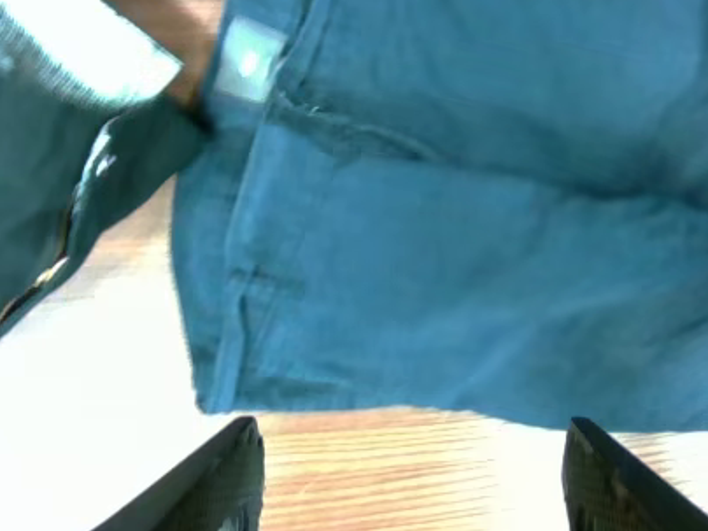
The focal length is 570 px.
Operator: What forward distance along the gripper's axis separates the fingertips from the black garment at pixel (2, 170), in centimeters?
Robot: 14.6 centimeters
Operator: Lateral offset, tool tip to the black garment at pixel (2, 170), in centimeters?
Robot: left by 16.7 centimeters
